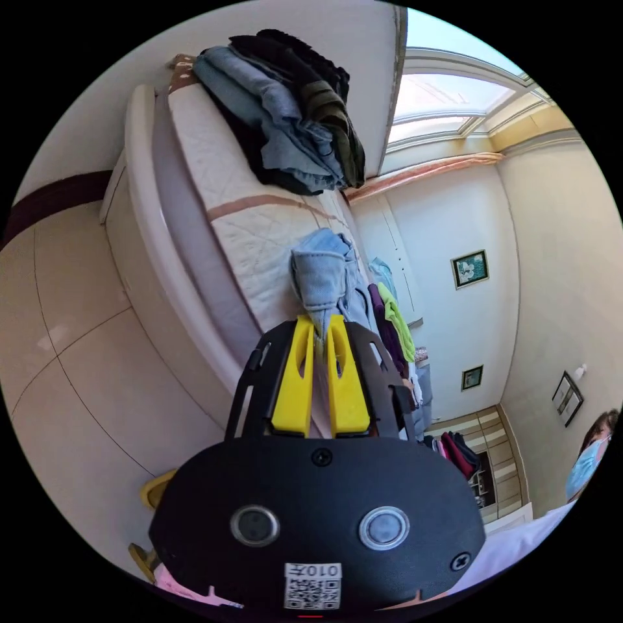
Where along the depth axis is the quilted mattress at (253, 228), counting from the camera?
20.4 centimetres
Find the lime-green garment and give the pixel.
(398, 318)
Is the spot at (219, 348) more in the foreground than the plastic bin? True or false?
Not found
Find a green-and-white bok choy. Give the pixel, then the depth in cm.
Not visible
